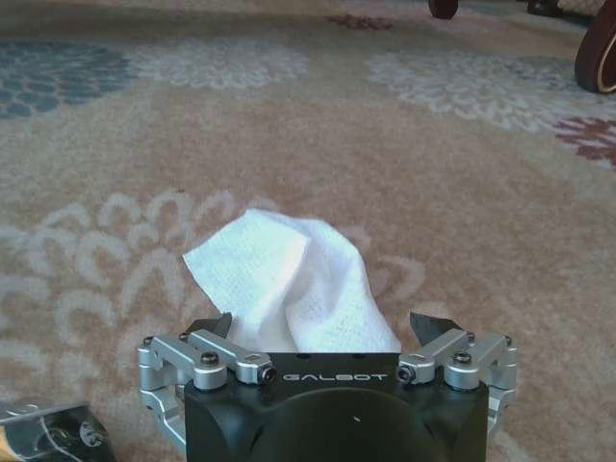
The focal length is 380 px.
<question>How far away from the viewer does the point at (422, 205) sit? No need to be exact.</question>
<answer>Roughly 37 cm.</answer>
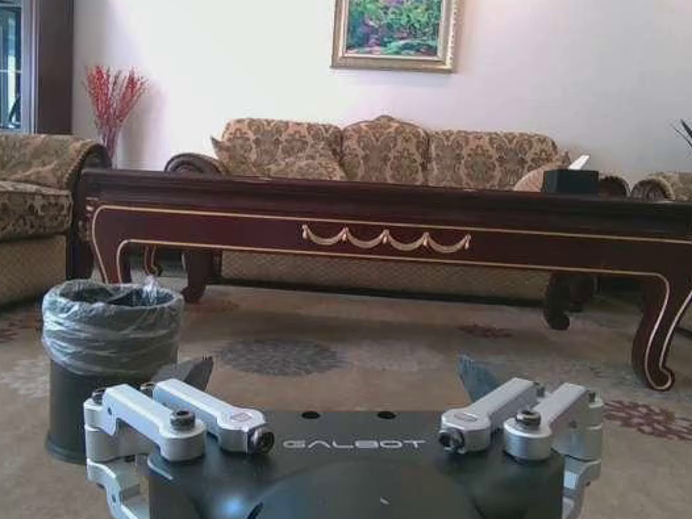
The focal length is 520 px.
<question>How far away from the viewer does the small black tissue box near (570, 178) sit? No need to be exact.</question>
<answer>Roughly 156 cm.</answer>
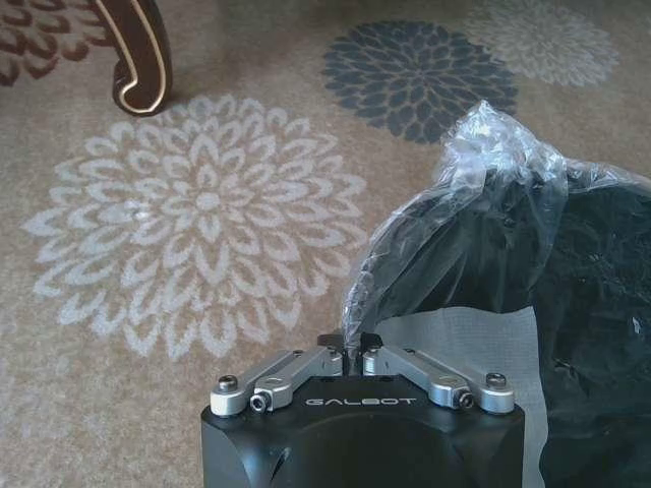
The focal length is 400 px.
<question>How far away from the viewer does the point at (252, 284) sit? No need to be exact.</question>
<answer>Roughly 50 cm.</answer>
